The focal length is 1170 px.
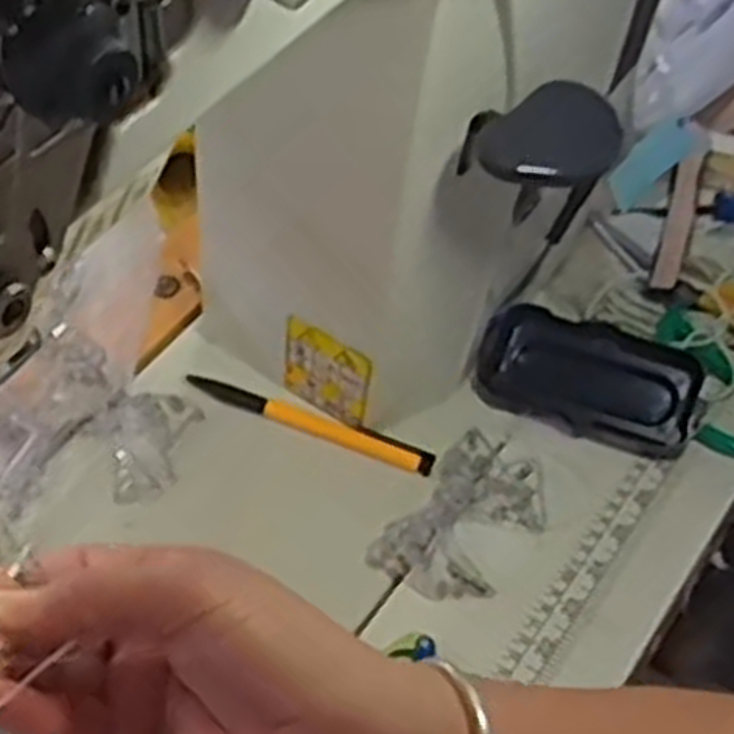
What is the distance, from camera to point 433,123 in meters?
0.46

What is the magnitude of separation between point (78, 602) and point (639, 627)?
0.986ft

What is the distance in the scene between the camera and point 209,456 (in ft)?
2.35

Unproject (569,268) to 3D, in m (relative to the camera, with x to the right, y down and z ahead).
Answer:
(0.115, -0.056, 0.680)

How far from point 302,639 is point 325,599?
1.391 feet

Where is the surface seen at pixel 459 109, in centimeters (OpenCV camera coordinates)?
(3.5, -9.9, 46.5)

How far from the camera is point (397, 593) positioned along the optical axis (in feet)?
1.78

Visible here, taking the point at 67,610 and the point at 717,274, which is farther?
the point at 717,274

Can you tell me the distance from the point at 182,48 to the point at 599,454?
38.2cm

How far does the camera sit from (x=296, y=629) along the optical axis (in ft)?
1.05

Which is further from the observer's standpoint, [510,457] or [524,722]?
[510,457]

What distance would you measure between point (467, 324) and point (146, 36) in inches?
14.15

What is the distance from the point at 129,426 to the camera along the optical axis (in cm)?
57.9

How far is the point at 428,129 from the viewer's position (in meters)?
0.46

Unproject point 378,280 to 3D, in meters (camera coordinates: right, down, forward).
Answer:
(0.005, -0.039, 0.534)

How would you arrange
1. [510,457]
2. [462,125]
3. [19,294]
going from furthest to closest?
1. [510,457]
2. [462,125]
3. [19,294]

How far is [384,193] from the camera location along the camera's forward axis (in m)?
0.50

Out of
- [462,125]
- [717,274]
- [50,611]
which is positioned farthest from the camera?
[717,274]

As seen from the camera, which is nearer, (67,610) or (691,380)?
(67,610)

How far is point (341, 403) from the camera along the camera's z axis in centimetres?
59.4

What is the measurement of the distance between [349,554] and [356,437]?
166 millimetres

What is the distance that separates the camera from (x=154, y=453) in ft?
1.87

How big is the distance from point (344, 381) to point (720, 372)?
20.2 cm
